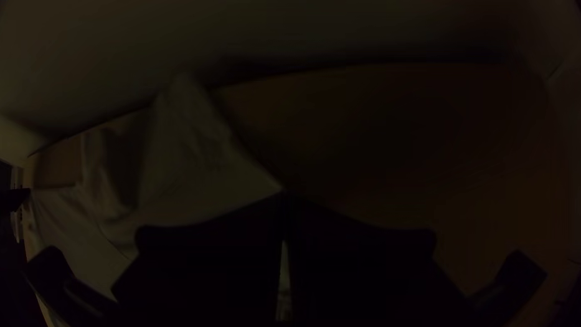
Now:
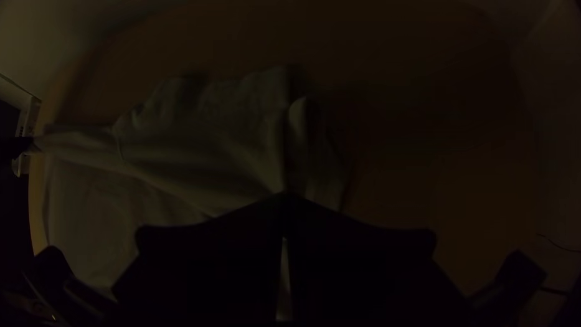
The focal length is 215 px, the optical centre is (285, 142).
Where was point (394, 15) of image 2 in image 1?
[451, 158]
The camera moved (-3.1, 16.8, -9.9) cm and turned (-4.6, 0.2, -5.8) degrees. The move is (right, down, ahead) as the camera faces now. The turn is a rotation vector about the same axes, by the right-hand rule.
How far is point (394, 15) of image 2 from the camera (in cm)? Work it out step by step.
Match in image 1: (451, 158)
Lens distortion: too large to triangulate
Depth ≈ 20.4 cm
